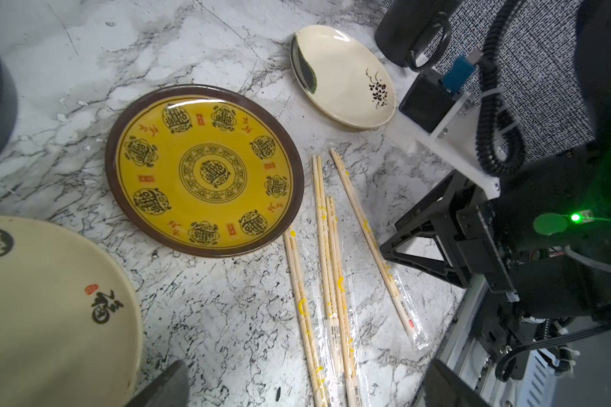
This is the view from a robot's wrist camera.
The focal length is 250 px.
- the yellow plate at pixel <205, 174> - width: 14.6 cm
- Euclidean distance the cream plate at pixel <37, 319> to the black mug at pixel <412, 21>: 48.1 cm
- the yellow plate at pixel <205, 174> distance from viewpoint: 20.7 cm
